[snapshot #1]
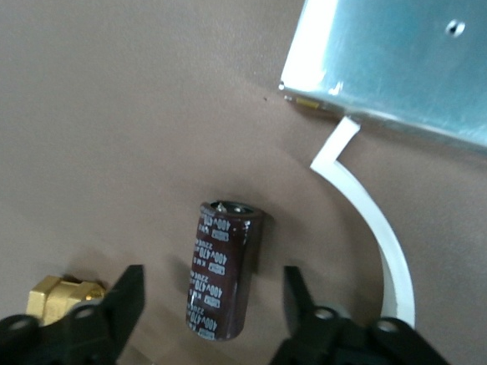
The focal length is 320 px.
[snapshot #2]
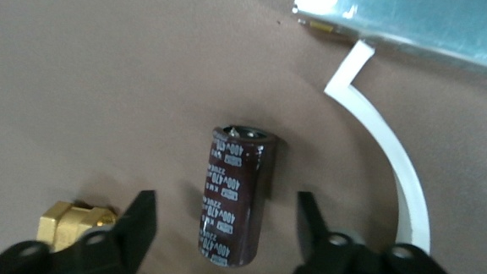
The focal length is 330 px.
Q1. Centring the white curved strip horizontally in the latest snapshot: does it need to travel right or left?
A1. Left

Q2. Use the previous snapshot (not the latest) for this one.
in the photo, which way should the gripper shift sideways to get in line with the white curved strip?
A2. Right

